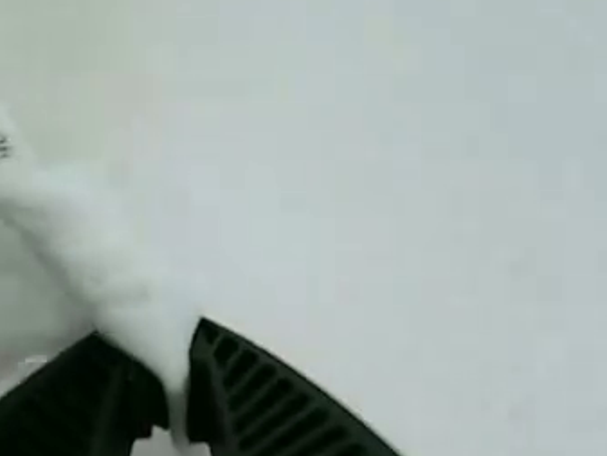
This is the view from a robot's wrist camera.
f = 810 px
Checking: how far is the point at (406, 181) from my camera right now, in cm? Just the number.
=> 19.0
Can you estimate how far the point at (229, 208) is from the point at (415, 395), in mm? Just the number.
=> 63
